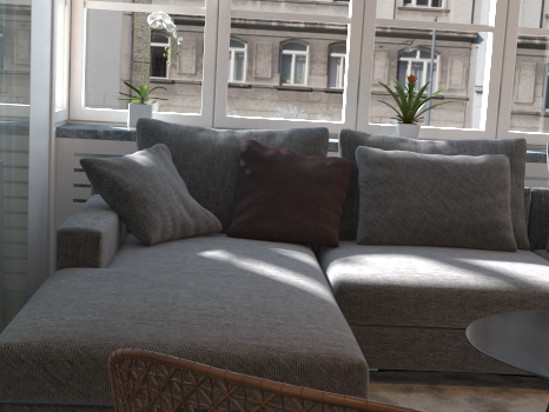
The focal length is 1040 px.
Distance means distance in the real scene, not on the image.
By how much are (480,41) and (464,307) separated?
180 feet

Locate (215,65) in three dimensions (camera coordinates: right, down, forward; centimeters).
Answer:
(-28, -67, 499)

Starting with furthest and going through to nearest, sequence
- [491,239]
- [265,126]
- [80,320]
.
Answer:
1. [265,126]
2. [491,239]
3. [80,320]

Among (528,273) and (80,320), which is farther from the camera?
(528,273)

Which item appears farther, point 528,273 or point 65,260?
point 528,273

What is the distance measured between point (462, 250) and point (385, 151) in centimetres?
53

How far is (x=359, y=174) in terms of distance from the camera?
433cm

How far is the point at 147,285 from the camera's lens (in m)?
3.20

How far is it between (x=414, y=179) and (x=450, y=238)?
0.94 feet

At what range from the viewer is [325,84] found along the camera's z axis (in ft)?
195

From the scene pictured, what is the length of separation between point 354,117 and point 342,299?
5.36 ft

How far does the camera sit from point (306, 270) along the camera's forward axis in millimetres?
3655

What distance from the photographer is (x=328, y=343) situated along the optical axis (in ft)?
8.93

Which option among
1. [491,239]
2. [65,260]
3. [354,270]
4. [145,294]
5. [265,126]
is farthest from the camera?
[265,126]

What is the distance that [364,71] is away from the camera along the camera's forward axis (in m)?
5.02

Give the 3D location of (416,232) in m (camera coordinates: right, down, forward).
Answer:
(0.58, 0.11, 4.22)

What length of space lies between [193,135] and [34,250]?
813 millimetres

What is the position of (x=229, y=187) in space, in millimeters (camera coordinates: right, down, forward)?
(-188, -75, 4331)

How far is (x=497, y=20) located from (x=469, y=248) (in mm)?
1336

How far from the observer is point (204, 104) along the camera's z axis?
16.4 ft

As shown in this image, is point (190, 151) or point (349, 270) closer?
point (349, 270)

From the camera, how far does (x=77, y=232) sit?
349cm

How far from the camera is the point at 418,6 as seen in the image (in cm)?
5759
